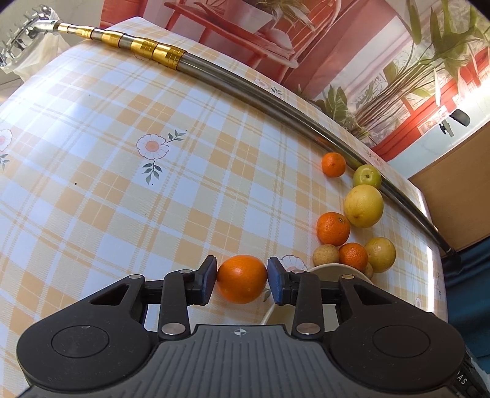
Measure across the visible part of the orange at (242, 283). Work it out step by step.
Physical size ≈ 3.2 cm
Edge pixels: (242, 254), (242, 304)
Size in the image = 304 − 254 = 50 px
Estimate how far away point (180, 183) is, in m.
0.196
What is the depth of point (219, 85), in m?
0.275
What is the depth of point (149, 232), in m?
0.165
